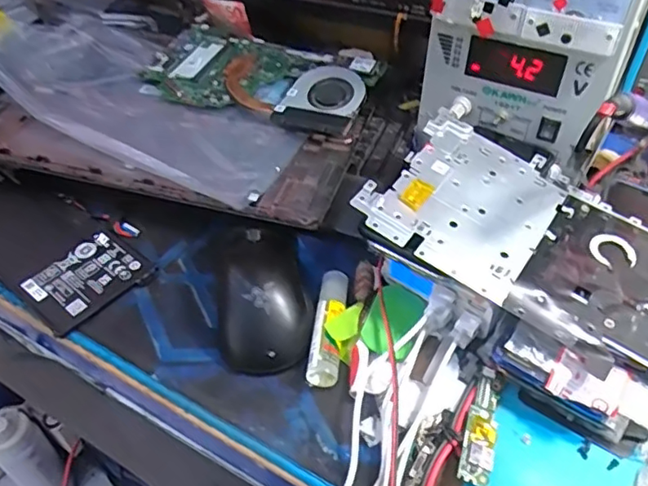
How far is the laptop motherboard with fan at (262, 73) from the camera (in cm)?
56.4
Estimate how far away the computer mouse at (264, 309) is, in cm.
40.9
